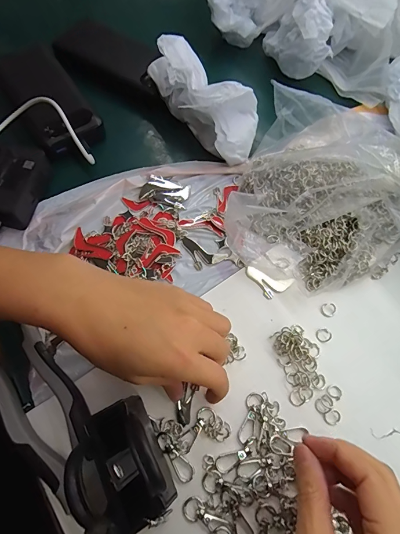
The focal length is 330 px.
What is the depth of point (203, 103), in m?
0.329
